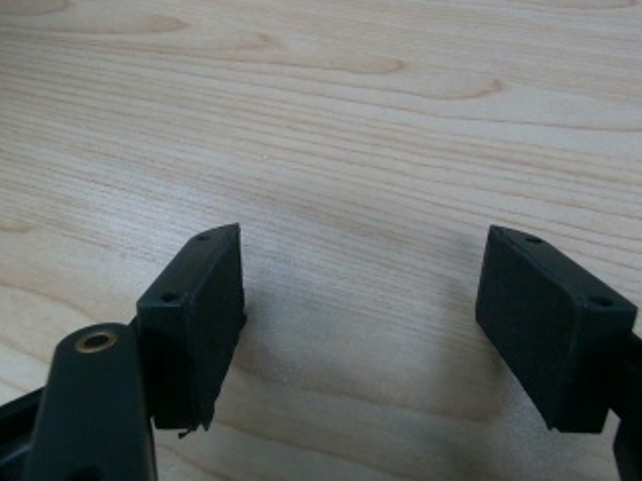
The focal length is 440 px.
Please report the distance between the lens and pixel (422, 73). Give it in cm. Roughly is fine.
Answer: 15 cm
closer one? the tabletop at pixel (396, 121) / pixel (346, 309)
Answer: pixel (346, 309)
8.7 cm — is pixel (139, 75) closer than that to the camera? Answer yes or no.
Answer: no
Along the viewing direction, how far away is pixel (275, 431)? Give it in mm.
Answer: 94 mm
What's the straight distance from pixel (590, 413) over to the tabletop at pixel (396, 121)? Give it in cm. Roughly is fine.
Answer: 10 cm
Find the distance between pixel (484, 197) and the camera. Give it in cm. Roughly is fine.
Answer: 12 cm
